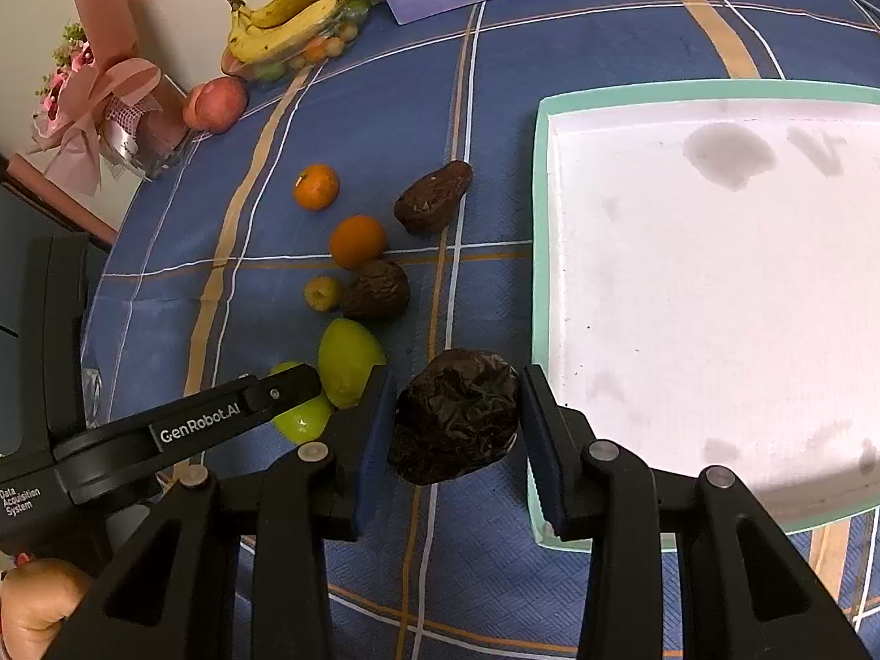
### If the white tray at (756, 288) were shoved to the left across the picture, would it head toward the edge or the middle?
the middle

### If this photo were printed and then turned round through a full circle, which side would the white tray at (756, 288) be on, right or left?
right

